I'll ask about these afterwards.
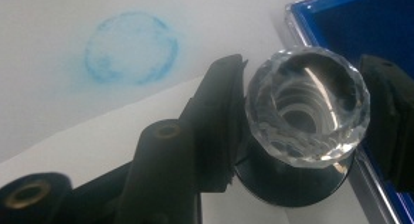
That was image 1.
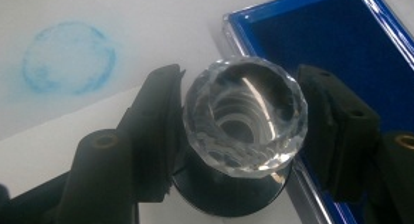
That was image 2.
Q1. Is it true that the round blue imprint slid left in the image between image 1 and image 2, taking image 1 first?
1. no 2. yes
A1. 2

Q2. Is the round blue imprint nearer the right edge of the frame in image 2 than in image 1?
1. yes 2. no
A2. 2

